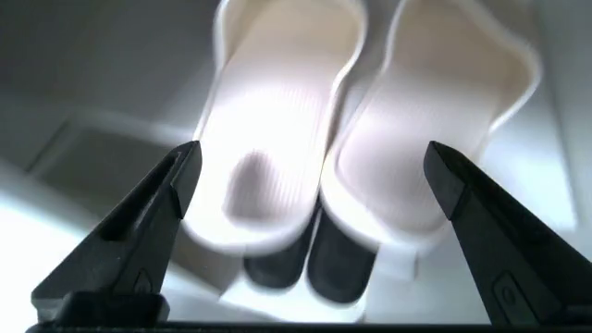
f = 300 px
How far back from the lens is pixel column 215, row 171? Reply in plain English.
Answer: Pixel column 215, row 171 sits 17.0 cm from the camera.
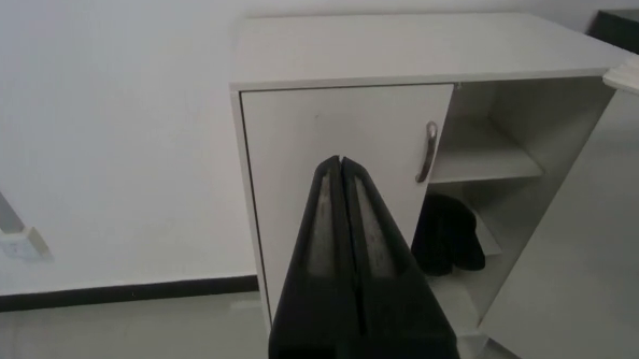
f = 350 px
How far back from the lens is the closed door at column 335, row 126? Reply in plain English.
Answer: The closed door at column 335, row 126 sits 39.1 cm from the camera.
